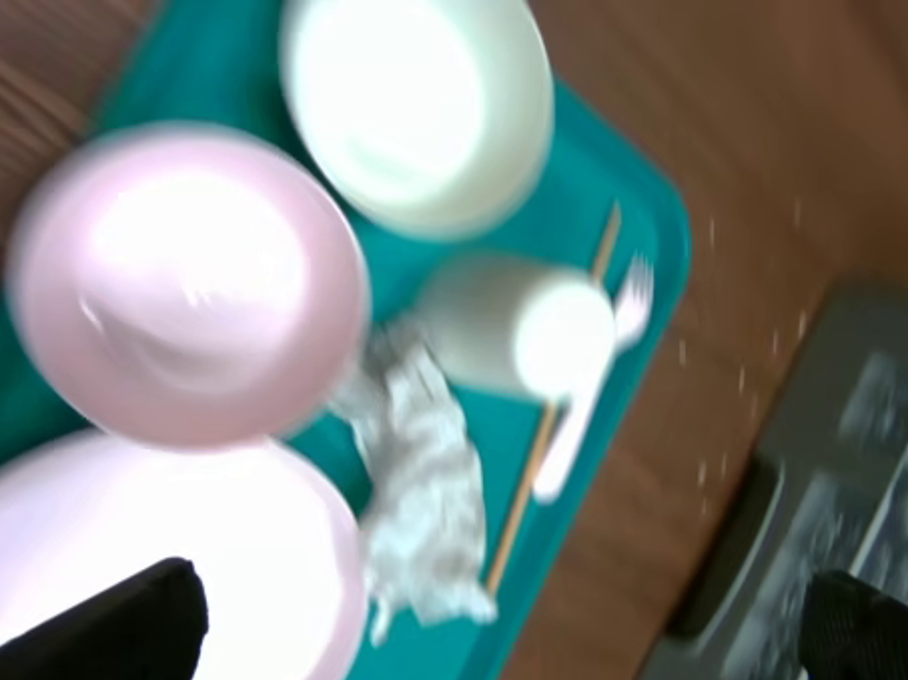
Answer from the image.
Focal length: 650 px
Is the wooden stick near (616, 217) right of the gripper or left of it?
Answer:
right
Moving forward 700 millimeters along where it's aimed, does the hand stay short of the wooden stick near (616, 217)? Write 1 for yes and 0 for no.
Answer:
0
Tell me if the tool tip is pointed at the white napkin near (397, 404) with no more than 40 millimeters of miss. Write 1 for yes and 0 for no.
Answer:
0
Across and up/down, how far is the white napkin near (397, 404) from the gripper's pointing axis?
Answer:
50 millimeters left, 79 millimeters down
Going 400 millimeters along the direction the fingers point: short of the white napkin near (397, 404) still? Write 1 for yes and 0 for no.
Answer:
0
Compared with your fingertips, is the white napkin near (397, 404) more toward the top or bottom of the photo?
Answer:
top
